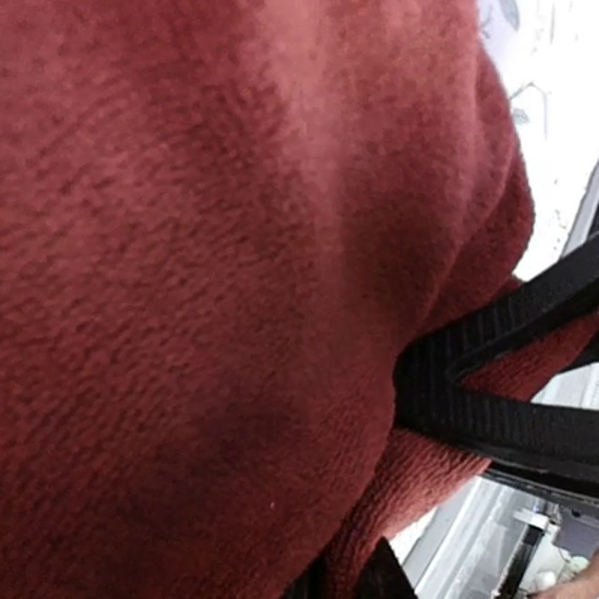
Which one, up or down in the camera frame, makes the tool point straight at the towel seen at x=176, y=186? Up
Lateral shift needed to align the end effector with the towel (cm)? Left by 1.6 cm
